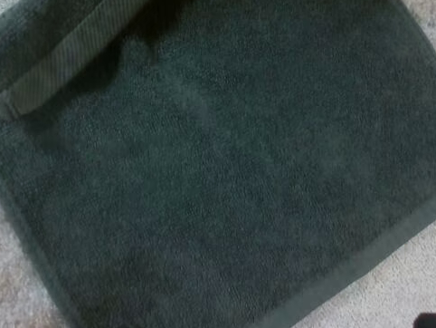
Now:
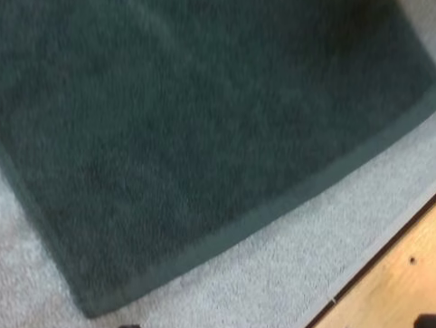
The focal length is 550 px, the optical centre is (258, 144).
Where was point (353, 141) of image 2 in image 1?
[399, 214]
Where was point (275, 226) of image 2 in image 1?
[320, 310]
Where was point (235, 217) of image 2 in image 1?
[279, 304]
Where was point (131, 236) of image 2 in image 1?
out of view
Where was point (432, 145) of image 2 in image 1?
out of view
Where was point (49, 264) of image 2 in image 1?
out of view
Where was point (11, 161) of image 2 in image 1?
[44, 255]
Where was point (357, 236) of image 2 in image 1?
[407, 317]
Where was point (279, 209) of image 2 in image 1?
[324, 293]
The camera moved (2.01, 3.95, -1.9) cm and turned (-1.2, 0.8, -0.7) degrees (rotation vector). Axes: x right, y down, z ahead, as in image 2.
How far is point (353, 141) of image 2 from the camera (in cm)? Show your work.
Same point in image 1: (399, 214)
Lens distortion: small
Without the rotation = (399, 214) rotated by (1.2, -0.8, 0.7) degrees = (390, 204)
Shift in y = 204 - 141 = 63 px
Pixels from centre = 204 - 144 = 60 px
Depth = (focal length × move down - pixels from centre × move ahead) / shift = (550 × 3.95 - 60 × (-1.9)) / 63 = (2172.5 - (-114)) / 63 = 2286.5 / 63 = 36.3 cm
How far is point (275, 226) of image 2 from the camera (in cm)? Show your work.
Same point in image 1: (320, 310)
Lens distortion: small
Without the rotation = (320, 310) rotated by (1.2, -0.8, 0.7) degrees = (310, 298)
Shift in y = 298 - 226 = 72 px
Pixels from centre = 298 - 144 = 154 px
Depth = (focal length × move down - pixels from centre × move ahead) / shift = (550 × 3.95 - 154 × (-1.9)) / 72 = (2172.5 - (-292.6)) / 72 = 2465.1 / 72 = 34.2 cm
